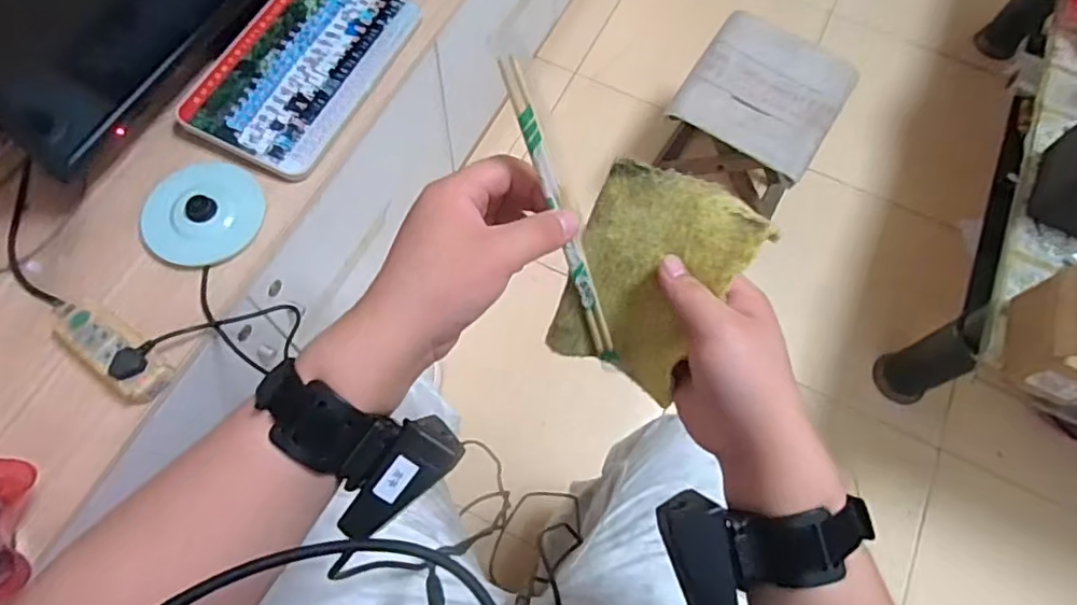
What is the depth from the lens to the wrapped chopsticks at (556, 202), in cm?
36.5
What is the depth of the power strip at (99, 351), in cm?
75.0
